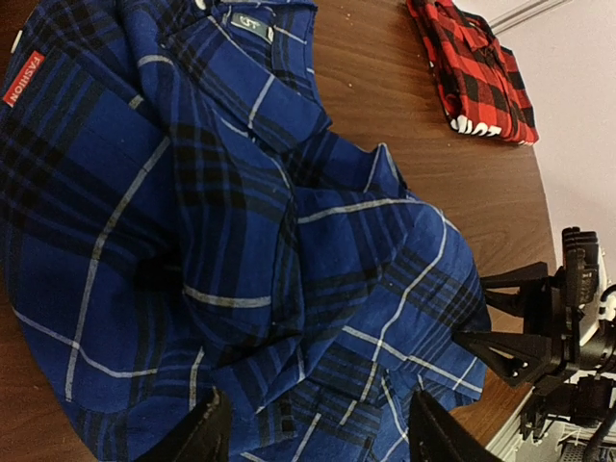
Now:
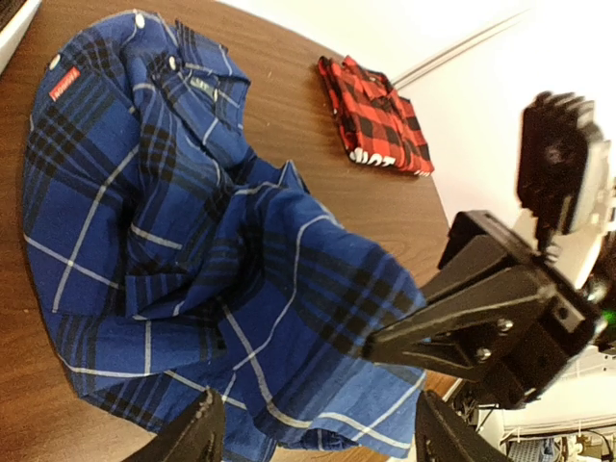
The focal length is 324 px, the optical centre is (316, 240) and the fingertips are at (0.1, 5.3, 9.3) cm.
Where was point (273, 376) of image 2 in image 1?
out of view
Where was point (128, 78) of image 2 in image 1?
[129, 46]
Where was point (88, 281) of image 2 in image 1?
[102, 377]
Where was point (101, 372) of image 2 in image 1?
out of view
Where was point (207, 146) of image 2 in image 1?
[255, 129]
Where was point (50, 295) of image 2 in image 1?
[59, 382]
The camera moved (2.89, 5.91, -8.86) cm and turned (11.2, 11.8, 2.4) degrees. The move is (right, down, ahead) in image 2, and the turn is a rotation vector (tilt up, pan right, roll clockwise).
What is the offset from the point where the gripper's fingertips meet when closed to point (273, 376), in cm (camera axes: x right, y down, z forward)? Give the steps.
Same point in image 1: out of view, so can't triangulate
Estimated depth: about 14.1 cm
Right of the camera: about -2.0 cm
Down from the camera: about 6.3 cm
From the fingertips = (right, down, depth) - fingertips = (-2.0, 6.3, 14.1) - (0.1, 5.3, 9.3) = (-2.1, 1.0, 4.8) cm
Between the fingers? no
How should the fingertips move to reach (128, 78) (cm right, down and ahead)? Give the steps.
Same point in image 1: (129, 46)
Lens distortion: too large to triangulate
Estimated depth: about 19.4 cm
Right of the camera: about -14.0 cm
Down from the camera: about -12.1 cm
From the fingertips = (right, down, depth) - fingertips = (-14.0, -12.1, 19.4) - (0.1, 5.3, 9.3) = (-14.1, -17.4, 10.1) cm
Between the fingers? no
